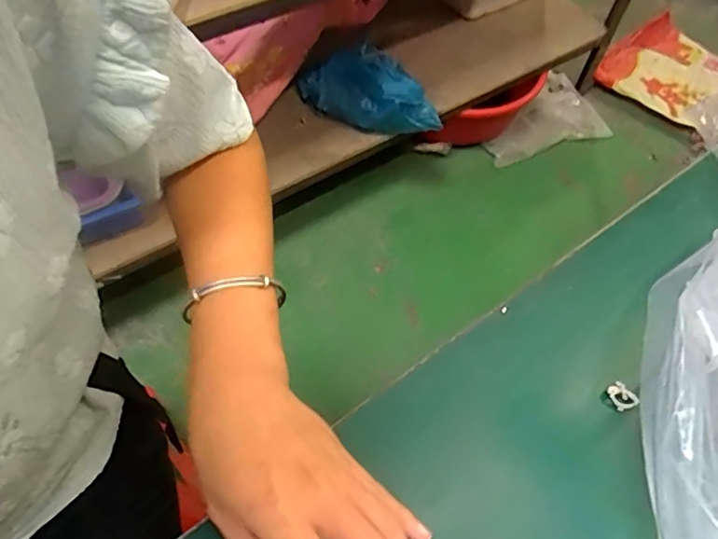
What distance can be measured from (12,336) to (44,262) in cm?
3.9

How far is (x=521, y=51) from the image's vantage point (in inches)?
50.52

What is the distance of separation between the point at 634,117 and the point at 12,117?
5.171 feet

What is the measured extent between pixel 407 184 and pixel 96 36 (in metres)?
1.15

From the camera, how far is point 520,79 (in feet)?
4.10

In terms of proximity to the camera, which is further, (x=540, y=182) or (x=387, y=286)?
(x=540, y=182)

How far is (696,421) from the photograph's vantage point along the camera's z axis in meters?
0.24

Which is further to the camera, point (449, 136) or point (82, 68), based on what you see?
point (449, 136)

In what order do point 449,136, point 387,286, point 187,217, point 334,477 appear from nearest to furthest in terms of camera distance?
point 334,477 → point 187,217 → point 387,286 → point 449,136

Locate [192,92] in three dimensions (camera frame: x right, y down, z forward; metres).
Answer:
(-0.099, -0.105, 0.325)

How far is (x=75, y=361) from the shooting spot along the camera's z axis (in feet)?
1.18

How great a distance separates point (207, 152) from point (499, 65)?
1.09 metres

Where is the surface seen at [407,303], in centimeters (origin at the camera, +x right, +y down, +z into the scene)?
(10.0, 7.1, 114.8)

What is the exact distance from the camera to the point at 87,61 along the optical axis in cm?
23.9

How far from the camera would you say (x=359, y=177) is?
1.37 metres

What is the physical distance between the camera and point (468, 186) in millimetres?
1357

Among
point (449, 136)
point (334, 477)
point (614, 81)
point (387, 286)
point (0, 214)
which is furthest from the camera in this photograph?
point (614, 81)

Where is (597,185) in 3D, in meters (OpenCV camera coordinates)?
(0.563, -0.199, 1.297)

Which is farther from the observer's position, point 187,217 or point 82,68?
point 187,217

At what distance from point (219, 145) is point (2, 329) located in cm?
17.0

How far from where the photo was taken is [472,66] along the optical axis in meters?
1.27

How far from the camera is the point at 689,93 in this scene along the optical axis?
58.50 inches

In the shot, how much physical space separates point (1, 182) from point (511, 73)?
1217mm
